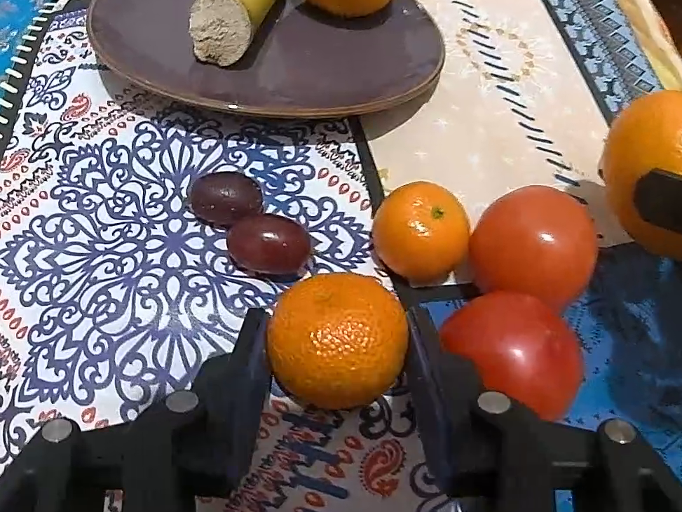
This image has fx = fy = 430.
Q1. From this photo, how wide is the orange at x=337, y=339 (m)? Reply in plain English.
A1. From the image, the width of the orange at x=337, y=339 is estimated at 0.035 m.

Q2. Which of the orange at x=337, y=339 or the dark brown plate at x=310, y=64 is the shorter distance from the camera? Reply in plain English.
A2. Looking at the orange at x=337, y=339 and the dark brown plate at x=310, y=64, what sits nearer the lens is the orange.

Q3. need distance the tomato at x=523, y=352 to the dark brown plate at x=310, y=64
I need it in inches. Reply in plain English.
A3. The dark brown plate at x=310, y=64 lies at a distance from the tomato at x=523, y=352 of about 6.5 in.

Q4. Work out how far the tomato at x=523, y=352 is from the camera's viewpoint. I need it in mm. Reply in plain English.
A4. From where the picture was taken, the tomato at x=523, y=352 is about 101 mm away.

